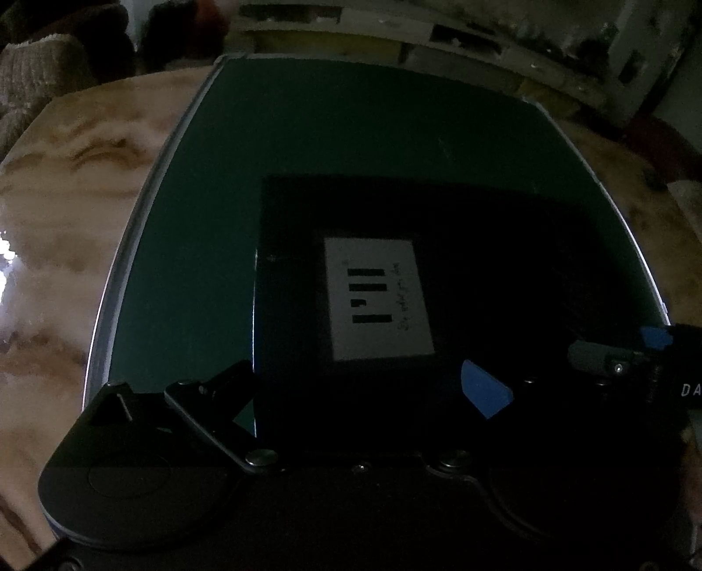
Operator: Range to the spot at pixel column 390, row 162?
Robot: Approx. 291 mm
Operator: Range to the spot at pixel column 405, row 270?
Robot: Approx. 159 mm
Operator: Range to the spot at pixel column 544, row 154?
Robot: Approx. 371 mm
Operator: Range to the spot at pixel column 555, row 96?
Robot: Approx. 1495 mm
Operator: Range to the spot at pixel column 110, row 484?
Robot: Approx. 41 mm
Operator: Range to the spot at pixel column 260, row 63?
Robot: Approx. 371 mm
